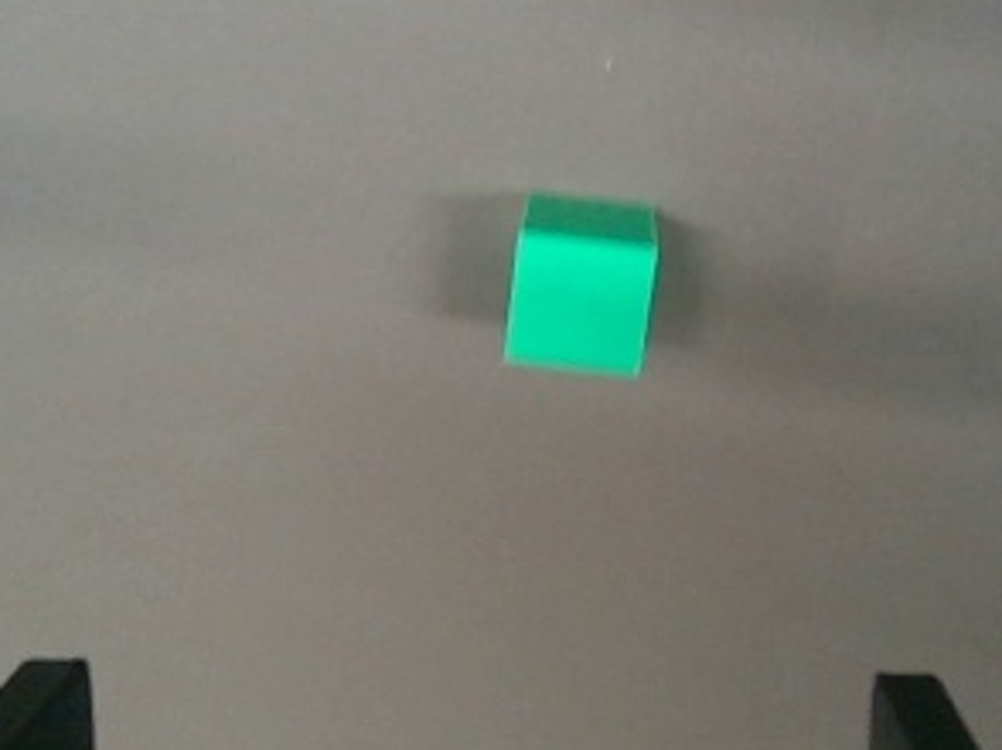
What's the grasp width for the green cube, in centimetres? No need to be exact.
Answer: 3cm
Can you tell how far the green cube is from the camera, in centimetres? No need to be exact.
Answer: 32cm
